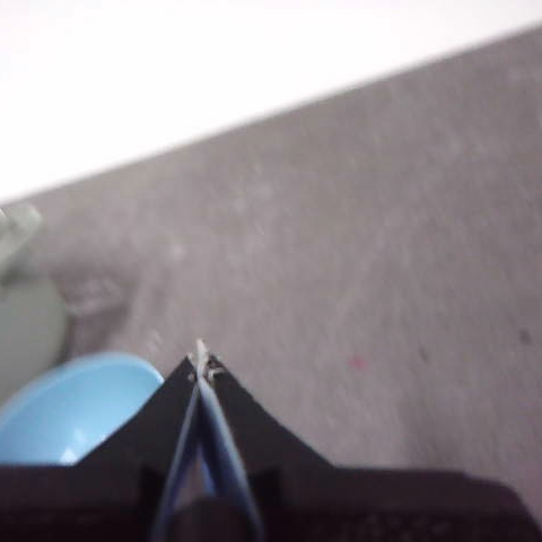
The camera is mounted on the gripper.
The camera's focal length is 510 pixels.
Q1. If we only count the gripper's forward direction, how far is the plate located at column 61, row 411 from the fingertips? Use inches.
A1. 5.6

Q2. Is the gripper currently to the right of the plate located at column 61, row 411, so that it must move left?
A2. Yes

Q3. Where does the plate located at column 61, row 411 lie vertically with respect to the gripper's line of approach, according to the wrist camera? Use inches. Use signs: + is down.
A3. 4.8

